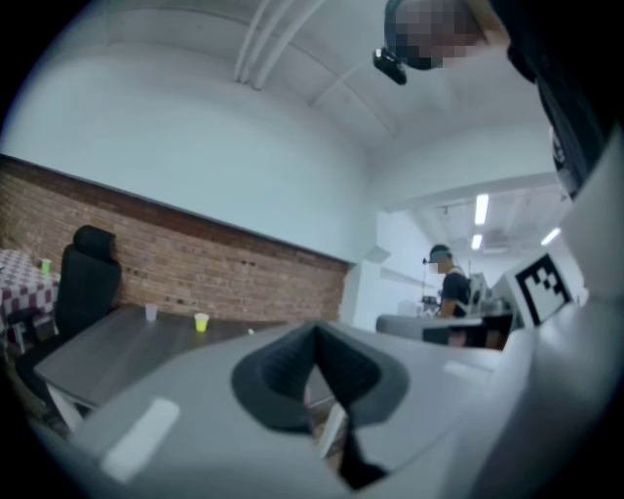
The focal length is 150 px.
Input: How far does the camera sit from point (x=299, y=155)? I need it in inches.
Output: 46.1
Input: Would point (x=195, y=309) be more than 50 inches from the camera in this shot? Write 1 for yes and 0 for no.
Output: 0
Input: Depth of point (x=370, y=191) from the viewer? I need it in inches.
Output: 68.4
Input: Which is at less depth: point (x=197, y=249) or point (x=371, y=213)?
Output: point (x=197, y=249)
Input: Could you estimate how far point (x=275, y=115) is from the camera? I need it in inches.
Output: 40.5
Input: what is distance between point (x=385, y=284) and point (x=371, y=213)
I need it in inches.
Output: 47.2
